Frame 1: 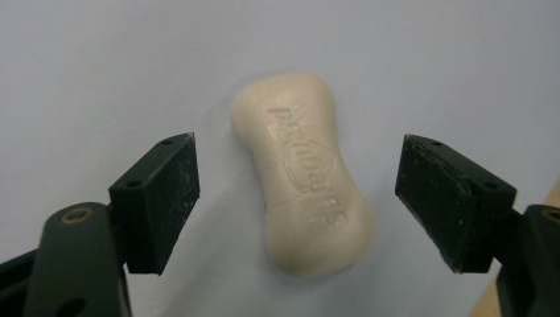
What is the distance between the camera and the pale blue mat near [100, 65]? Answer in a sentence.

Measured from the camera, the pale blue mat near [100, 65] is 15.6 cm away.

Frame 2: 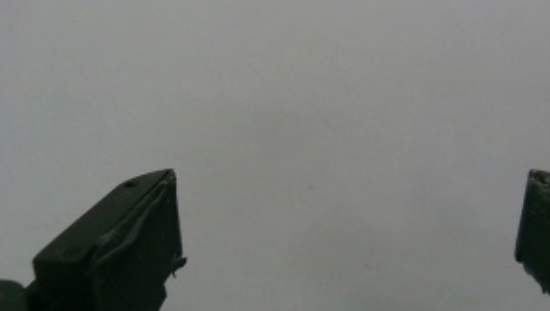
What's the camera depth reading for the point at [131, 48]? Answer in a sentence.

The picture puts the point at [131, 48] at a depth of 21.9 cm.

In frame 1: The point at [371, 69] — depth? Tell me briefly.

The depth of the point at [371, 69] is 17.1 cm.

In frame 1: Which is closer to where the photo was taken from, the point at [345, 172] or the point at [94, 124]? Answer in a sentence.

Measured from the camera, the closer of the point at [345, 172] and the point at [94, 124] is the point at [345, 172].

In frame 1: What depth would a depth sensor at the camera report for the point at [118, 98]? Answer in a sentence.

The picture puts the point at [118, 98] at a depth of 15.4 cm.

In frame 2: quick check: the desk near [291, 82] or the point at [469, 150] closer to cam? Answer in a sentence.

The desk near [291, 82] and the point at [469, 150] differ in depth, and the closer of them is the point at [469, 150].

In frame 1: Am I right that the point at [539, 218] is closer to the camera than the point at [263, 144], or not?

yes

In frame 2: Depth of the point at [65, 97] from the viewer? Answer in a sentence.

From the lens, the point at [65, 97] is about 20.3 cm away.

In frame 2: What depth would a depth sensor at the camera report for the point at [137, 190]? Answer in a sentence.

The estimated depth of the point at [137, 190] from the camera is 8.8 cm.

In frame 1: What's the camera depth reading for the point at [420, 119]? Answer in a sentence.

The distance between the lens and the point at [420, 119] is 16.8 cm.

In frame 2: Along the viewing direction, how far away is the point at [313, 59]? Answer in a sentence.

In camera coordinates, the point at [313, 59] has a depth of 20.4 cm.

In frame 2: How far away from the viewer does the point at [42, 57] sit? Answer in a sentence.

Relative to the camera, the point at [42, 57] sits at a depth of 22.1 cm.

